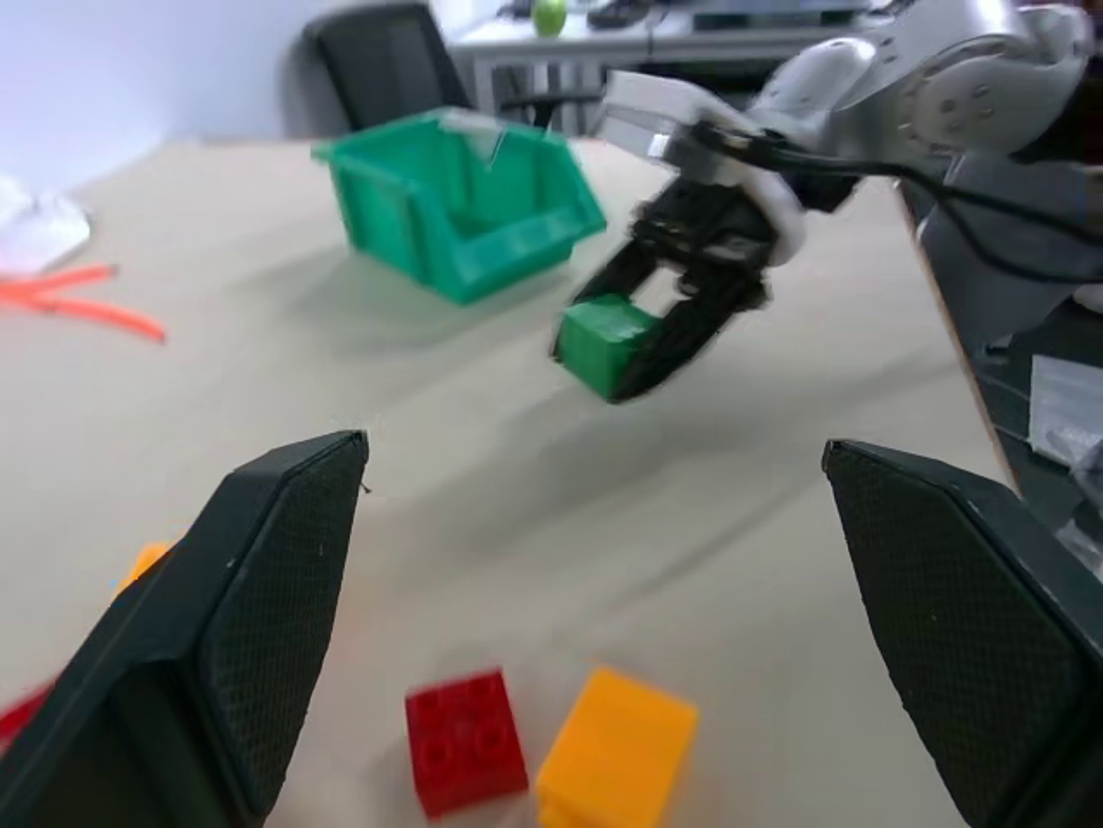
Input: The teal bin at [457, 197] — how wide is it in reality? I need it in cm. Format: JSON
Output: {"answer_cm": 18.4}
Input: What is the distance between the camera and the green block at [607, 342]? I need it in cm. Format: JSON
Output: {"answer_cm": 30.4}
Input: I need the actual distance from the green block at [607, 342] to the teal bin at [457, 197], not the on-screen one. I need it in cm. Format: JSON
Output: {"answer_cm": 30.0}
